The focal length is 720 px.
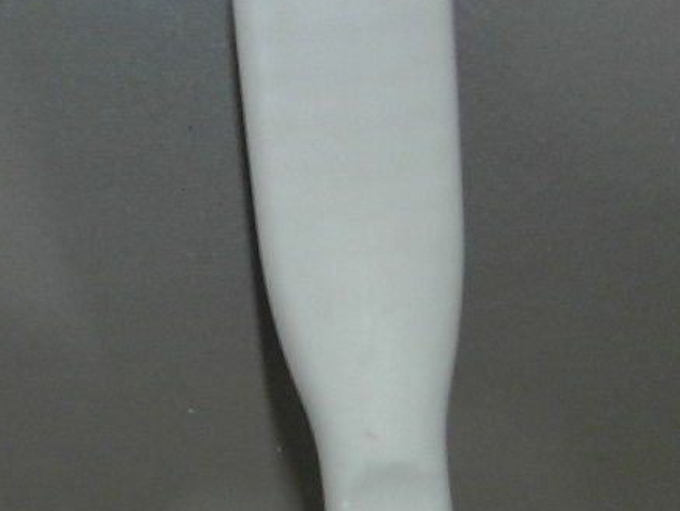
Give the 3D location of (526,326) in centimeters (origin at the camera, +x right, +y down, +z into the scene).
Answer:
(5.0, 1.9, 19.6)

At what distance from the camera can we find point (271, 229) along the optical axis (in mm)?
168

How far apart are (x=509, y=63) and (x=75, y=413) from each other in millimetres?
147

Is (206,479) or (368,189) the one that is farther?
(206,479)

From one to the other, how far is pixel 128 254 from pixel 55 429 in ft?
0.169

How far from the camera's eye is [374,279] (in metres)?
0.163

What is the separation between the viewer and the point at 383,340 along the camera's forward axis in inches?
6.42

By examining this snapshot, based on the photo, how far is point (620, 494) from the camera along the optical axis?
19.9 centimetres

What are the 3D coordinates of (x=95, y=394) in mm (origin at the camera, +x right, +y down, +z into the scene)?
(-66, 37, 188)

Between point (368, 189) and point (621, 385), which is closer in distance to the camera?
point (368, 189)

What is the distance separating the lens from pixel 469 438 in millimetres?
196

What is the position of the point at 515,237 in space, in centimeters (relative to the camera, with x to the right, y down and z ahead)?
(4.6, -0.5, 19.5)

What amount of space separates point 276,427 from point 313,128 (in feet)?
0.266

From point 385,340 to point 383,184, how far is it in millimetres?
35

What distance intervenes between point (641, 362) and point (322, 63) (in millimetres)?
117

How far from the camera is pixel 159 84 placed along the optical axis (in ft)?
0.613

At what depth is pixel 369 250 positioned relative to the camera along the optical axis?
0.535 ft

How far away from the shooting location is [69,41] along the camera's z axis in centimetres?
18.5

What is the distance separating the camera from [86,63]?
0.607 feet

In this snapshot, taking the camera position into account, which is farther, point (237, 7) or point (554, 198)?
point (554, 198)

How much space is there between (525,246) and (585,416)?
49 mm
